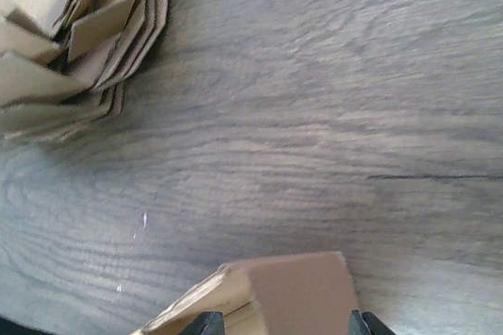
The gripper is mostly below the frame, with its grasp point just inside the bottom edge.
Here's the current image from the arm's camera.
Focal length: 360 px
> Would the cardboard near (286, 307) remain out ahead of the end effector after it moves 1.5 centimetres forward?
yep
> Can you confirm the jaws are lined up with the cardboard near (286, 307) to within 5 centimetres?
yep
